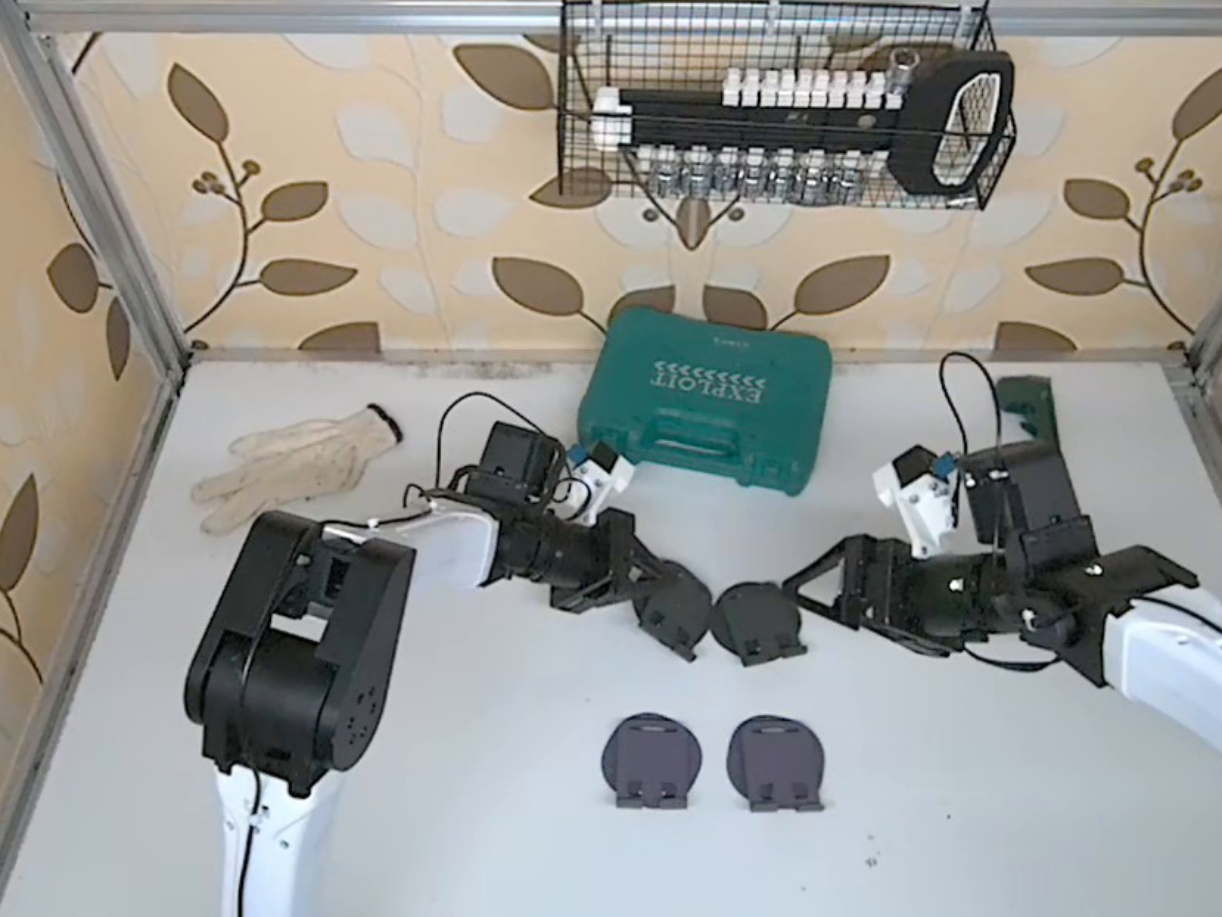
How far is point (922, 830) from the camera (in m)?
0.884
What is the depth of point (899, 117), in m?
0.847
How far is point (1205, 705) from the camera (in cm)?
56.0
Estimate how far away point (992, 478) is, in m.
0.703
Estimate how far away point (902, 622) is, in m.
0.761
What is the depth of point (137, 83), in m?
1.013
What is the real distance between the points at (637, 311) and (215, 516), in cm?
49.7
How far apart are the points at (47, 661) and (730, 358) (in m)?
0.739
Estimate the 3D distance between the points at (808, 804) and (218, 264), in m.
0.819
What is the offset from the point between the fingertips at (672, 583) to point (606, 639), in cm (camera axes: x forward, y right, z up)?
-1.7, -6.0, -4.8
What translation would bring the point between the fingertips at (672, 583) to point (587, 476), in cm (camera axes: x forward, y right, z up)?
-2.0, -7.8, 9.7
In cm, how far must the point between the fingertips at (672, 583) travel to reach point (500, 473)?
21.4
